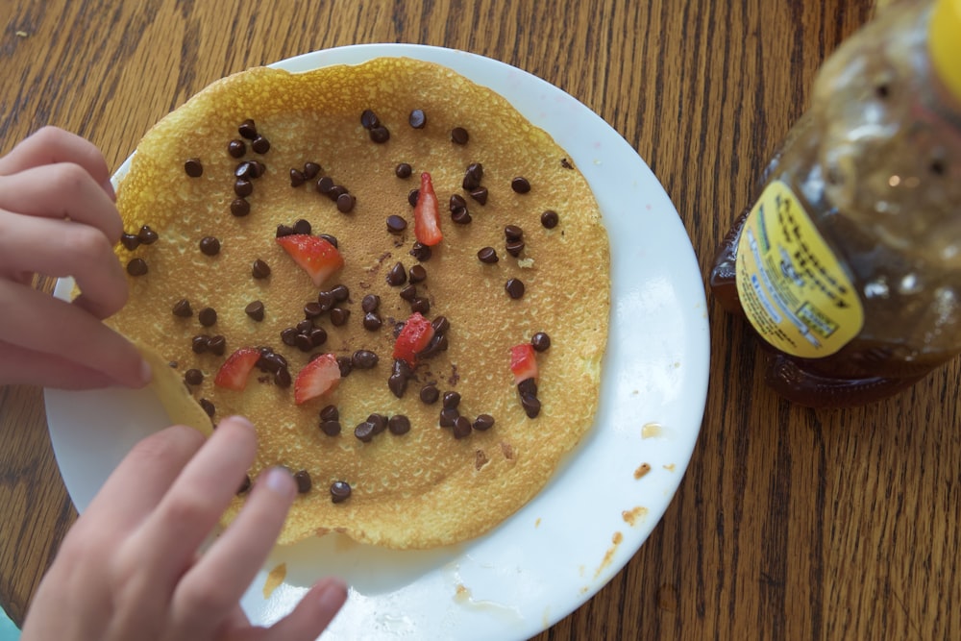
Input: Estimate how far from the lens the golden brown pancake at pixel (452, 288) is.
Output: 416 millimetres
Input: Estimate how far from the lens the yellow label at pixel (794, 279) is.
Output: 335 millimetres
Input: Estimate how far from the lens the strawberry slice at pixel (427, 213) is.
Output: 418 millimetres
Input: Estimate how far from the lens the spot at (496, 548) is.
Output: 380 millimetres
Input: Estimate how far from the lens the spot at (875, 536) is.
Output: 395 millimetres
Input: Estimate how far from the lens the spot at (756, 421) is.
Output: 408 millimetres
